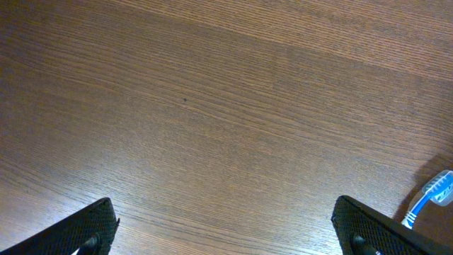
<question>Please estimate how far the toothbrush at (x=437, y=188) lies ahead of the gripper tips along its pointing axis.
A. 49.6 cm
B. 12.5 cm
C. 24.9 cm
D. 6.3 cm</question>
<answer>B</answer>
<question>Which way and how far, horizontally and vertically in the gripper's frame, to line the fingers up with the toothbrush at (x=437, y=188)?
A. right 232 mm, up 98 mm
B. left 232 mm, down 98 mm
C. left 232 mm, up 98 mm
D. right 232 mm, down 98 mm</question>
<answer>D</answer>
